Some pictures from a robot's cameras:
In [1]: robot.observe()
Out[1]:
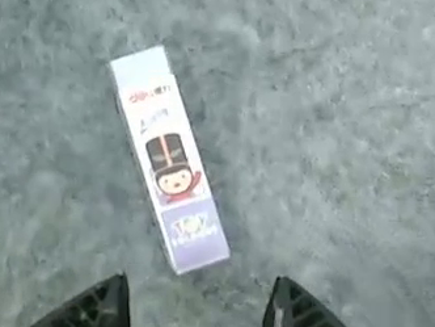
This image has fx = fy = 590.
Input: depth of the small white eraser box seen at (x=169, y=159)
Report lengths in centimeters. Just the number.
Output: 16.6
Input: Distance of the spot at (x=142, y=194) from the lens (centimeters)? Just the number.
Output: 17.7
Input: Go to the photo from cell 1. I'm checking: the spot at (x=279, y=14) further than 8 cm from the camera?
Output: yes
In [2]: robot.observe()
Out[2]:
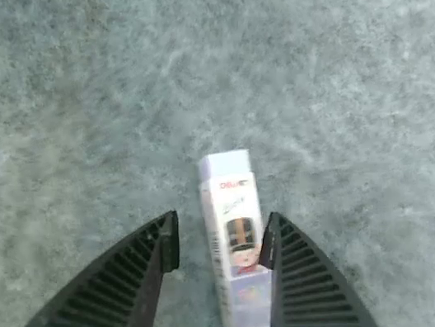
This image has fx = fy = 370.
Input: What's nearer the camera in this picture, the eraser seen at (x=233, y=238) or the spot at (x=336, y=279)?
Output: spot at (x=336, y=279)
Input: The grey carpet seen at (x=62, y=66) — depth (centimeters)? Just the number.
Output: 14.9
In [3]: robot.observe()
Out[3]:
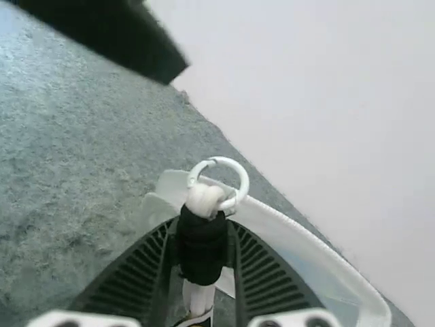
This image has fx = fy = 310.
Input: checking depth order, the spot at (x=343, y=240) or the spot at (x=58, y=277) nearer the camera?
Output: spot at (x=58, y=277)
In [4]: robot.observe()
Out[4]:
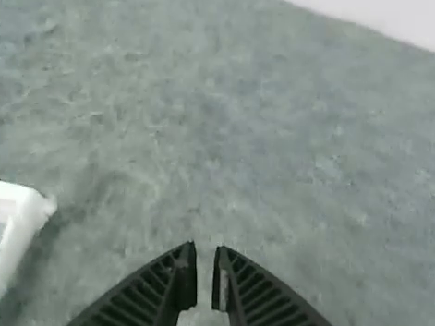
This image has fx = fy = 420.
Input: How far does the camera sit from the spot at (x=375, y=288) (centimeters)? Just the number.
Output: 25.8
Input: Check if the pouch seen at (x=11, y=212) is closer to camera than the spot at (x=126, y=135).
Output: yes
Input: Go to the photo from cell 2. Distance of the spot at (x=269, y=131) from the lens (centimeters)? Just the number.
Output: 16.0
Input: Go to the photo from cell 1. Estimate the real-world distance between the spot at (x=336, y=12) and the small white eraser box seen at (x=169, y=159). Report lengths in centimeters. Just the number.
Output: 7.6
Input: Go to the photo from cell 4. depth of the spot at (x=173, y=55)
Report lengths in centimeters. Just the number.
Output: 34.6
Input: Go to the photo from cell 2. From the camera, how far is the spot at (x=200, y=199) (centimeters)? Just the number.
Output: 14.6
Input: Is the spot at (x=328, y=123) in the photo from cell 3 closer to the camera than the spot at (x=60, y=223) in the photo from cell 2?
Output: no
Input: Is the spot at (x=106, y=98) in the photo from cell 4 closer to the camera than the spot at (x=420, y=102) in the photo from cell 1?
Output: no
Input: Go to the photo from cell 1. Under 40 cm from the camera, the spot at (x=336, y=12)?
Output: yes
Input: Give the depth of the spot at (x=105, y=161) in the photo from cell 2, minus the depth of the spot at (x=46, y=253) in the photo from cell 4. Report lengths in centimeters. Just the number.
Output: -8.6
